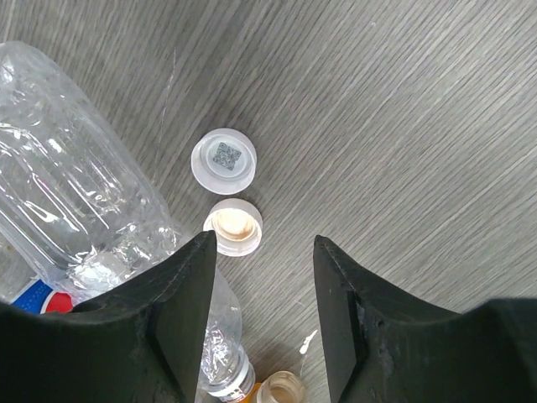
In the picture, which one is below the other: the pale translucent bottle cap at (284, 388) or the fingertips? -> The pale translucent bottle cap at (284, 388).
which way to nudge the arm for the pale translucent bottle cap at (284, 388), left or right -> Right.
